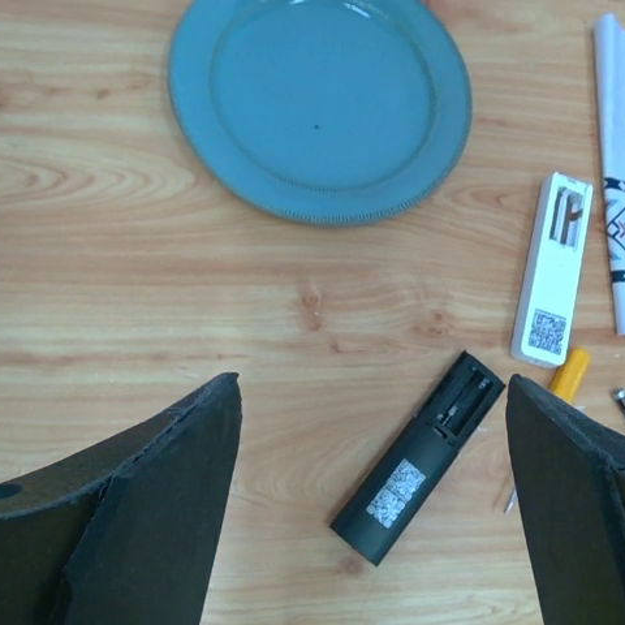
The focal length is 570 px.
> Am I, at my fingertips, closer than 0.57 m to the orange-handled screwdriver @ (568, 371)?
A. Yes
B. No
A
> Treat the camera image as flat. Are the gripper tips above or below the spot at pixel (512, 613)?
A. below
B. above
B
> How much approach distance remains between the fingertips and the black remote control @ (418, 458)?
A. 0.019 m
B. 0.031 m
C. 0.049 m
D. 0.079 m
D
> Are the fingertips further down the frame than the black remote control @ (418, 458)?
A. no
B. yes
A
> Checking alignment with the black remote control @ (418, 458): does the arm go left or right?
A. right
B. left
A
